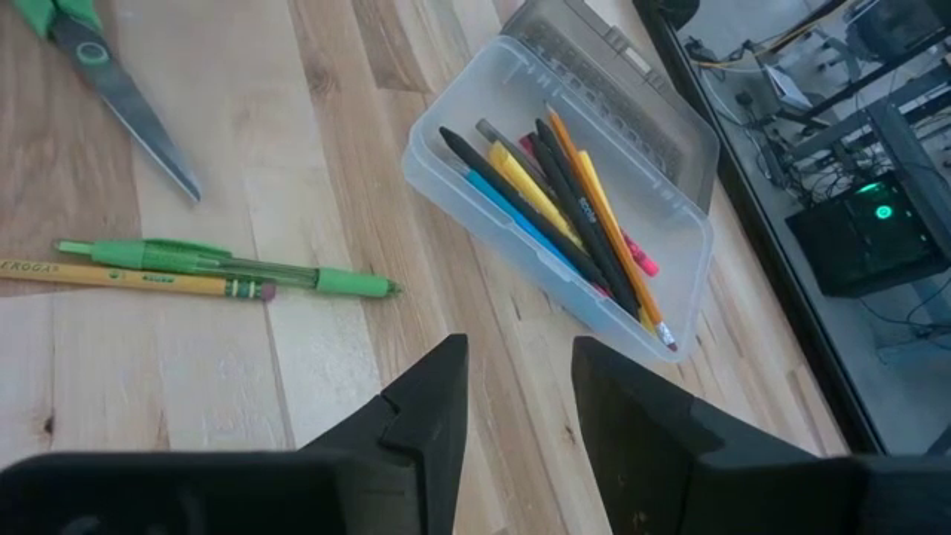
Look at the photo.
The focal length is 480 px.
**With 20 centimeters more along my pointing direction, would I still be short of the yellow pencil located at (134, 277)? (Y/N)**
N

**How far is it from the fingertips to the green pen located at (223, 265)?**
15.8 centimeters

**I need to center on the yellow pencil located at (134, 277). Shift left or right?**
left

